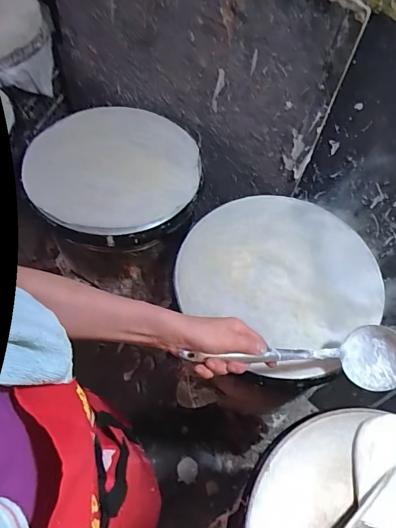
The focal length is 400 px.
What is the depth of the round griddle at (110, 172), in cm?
90.3
